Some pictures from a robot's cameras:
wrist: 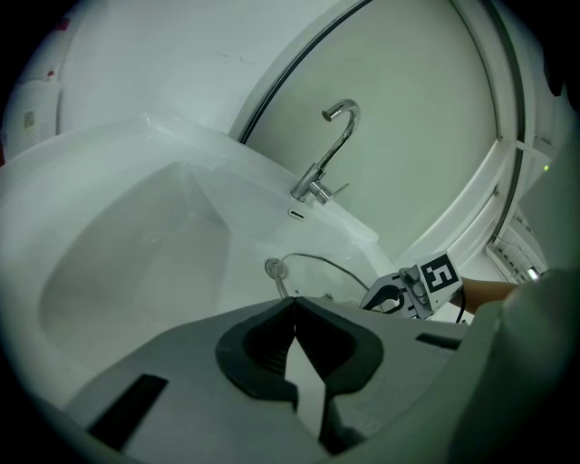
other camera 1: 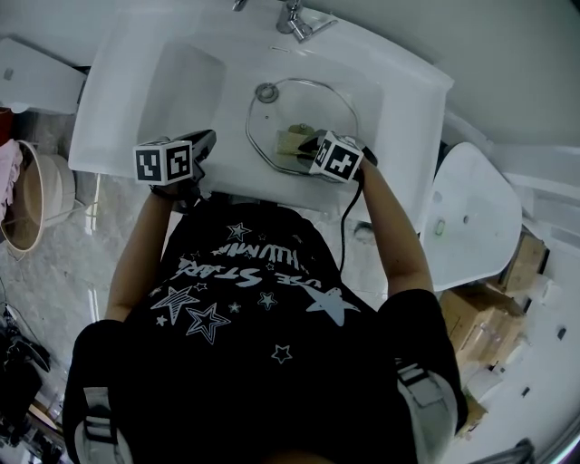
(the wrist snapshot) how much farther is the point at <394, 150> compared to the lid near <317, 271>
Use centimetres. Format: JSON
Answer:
{"answer_cm": 9.8}
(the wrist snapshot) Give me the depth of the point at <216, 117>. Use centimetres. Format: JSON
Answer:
{"answer_cm": 26.8}
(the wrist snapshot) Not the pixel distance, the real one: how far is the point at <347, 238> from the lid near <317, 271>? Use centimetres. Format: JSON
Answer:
{"answer_cm": 16.1}
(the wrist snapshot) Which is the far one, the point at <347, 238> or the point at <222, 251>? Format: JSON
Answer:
{"answer": "point at <347, 238>"}
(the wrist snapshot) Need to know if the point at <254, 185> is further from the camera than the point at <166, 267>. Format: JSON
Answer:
{"answer": true}
